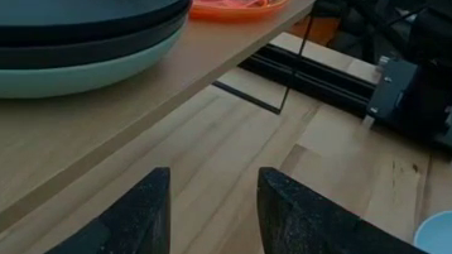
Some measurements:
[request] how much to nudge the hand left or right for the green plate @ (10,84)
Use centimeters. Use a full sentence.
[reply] The horizontal offset in the image from the tool tip to the green plate @ (10,84) is 8 centimeters to the left.
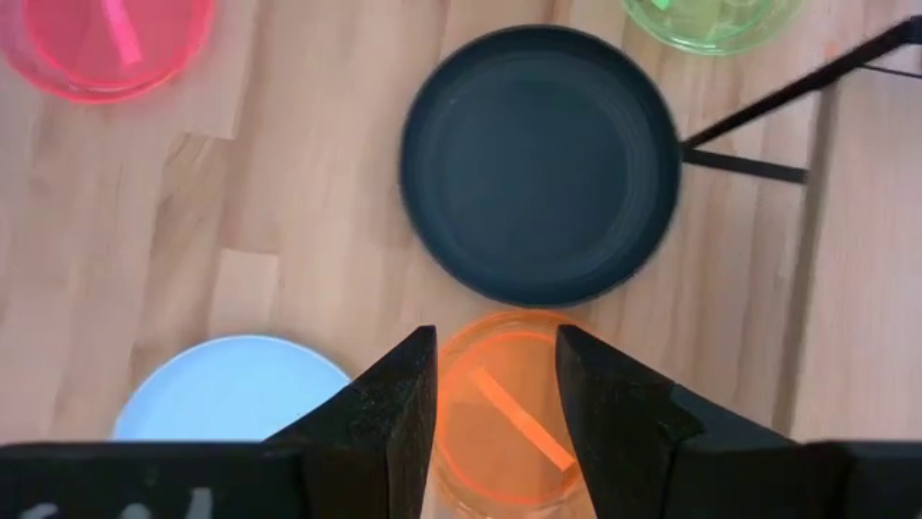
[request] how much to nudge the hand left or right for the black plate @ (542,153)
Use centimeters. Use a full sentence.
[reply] The horizontal offset in the image from the tool tip to the black plate @ (542,153) is 5 centimeters to the right.
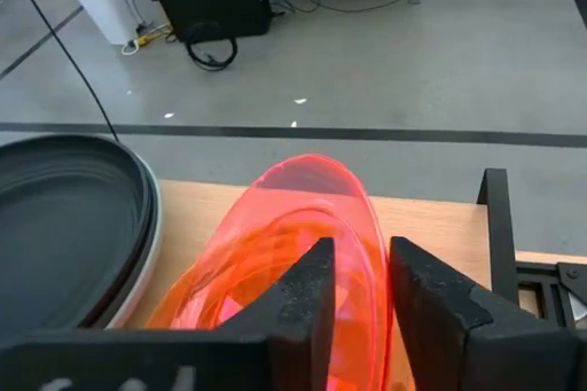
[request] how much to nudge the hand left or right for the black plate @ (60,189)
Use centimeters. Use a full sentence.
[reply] The horizontal offset in the image from the tool tip to the black plate @ (60,189) is 21 centimeters to the left.
